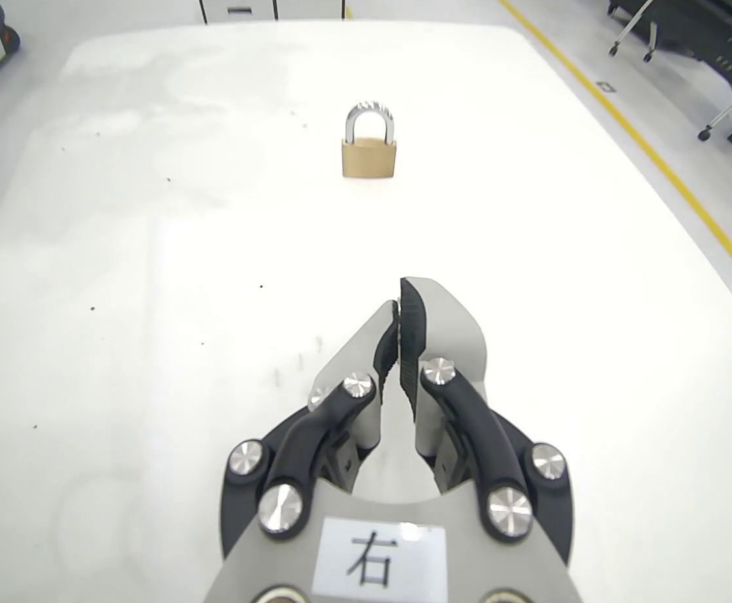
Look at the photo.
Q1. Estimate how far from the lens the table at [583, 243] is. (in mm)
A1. Estimated at 249 millimeters.

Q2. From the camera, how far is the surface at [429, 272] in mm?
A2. Estimated at 228 millimeters.

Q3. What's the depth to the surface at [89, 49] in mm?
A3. About 369 millimeters from the camera.

